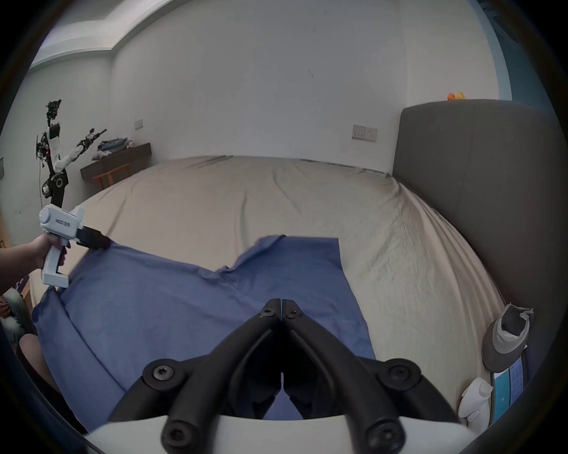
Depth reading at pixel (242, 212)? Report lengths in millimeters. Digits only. 472
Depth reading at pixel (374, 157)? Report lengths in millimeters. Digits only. 1043
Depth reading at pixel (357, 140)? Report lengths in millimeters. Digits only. 1016
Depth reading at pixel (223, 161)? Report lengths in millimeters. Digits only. 1094
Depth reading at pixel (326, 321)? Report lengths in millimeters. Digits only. 211
